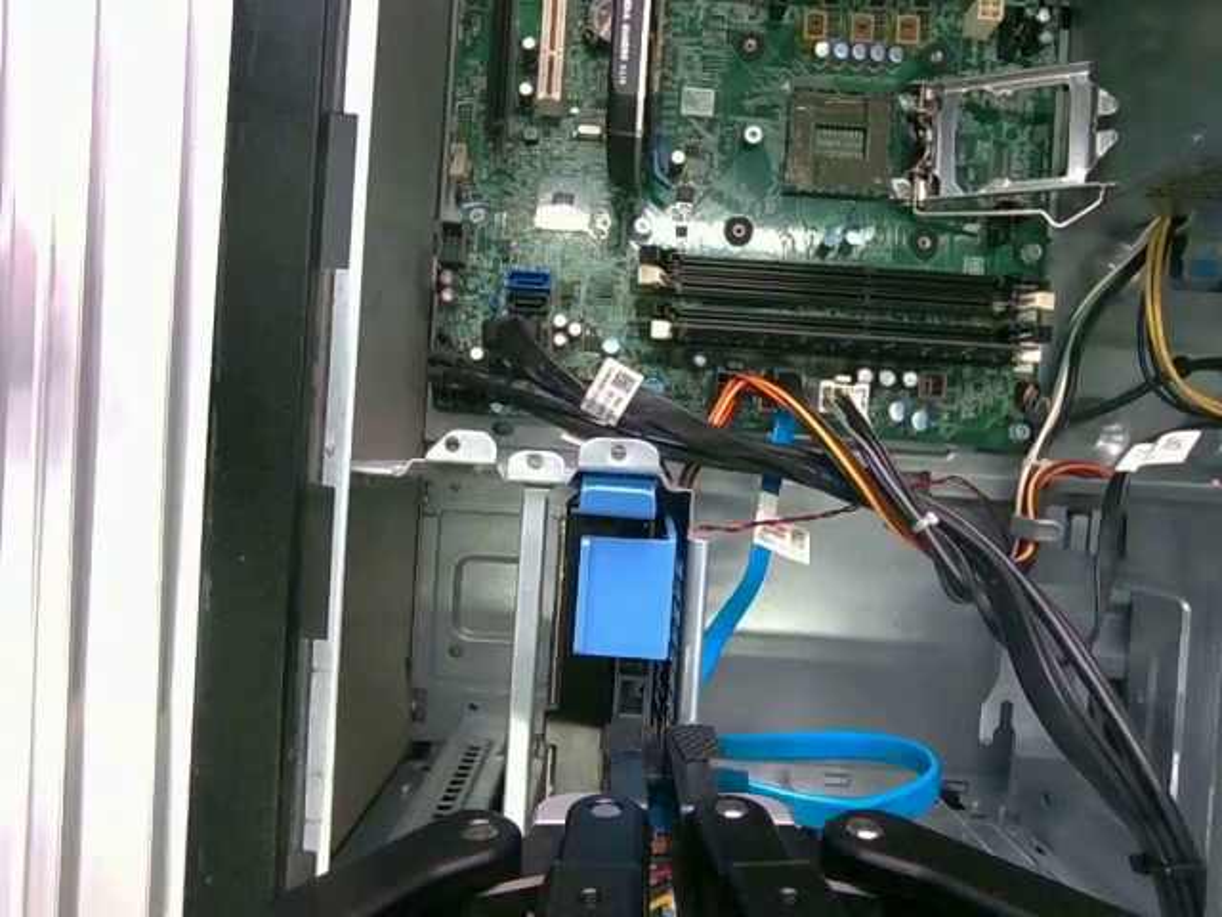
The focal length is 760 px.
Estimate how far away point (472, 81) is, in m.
0.304
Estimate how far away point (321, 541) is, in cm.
15.5
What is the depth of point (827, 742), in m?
0.311
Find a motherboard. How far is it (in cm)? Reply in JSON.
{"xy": [690, 182], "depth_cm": 30.5}
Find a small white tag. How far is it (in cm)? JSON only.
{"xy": [608, 396], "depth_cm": 23.6}
